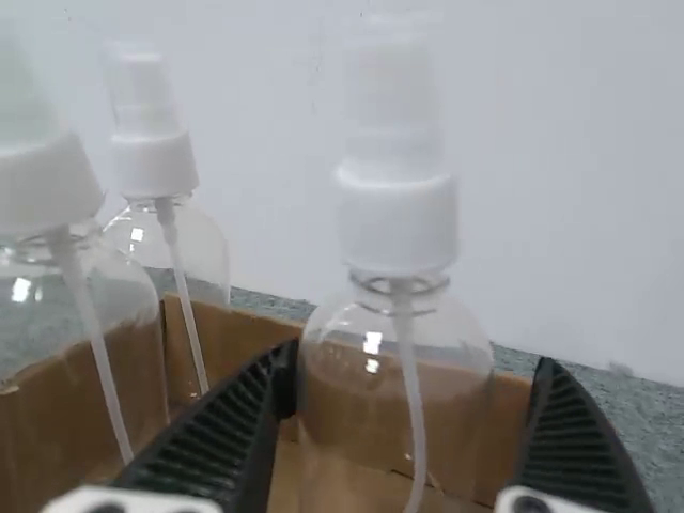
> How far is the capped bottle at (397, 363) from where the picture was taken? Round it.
I'd say 10 centimetres.
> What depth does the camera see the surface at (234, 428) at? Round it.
The camera is 9 centimetres from the surface at (234, 428).
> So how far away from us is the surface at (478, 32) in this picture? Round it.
About 24 centimetres.
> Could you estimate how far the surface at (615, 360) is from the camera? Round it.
It's about 27 centimetres away.
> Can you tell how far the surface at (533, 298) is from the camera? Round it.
About 27 centimetres.
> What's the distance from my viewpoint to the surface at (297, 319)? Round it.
Somewhere near 30 centimetres.
